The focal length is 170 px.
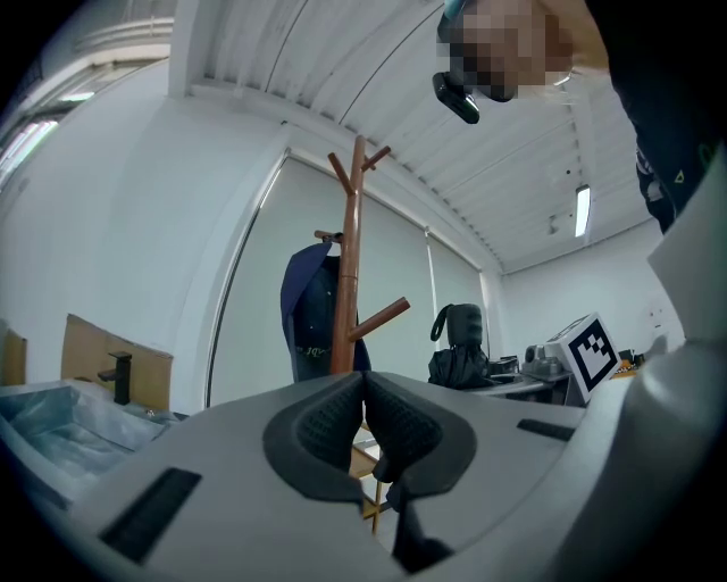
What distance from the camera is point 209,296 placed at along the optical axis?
0.598 m

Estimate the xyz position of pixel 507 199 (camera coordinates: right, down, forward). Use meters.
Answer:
(2.079, -1.327, 1.896)

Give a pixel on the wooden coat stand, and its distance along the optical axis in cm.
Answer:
(347, 285), 27.3 cm

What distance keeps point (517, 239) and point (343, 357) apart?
4.021 m

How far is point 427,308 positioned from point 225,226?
1.832 m

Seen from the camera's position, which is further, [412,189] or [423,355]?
[412,189]

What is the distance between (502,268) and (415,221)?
310.8 centimetres

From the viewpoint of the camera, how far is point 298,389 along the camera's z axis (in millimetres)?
76

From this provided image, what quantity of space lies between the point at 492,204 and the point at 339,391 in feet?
10.025

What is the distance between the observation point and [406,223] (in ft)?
6.489

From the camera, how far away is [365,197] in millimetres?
1674

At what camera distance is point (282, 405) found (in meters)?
0.059

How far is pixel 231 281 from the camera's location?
32.30 inches

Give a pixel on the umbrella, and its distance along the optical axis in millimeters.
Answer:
(460, 347), 168 millimeters

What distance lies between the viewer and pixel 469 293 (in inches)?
102.83

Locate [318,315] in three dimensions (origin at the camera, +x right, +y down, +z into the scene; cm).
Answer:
(-7.2, 3.9, 26.3)

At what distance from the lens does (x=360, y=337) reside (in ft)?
0.804

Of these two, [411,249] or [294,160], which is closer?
[294,160]

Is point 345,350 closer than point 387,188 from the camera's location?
Yes
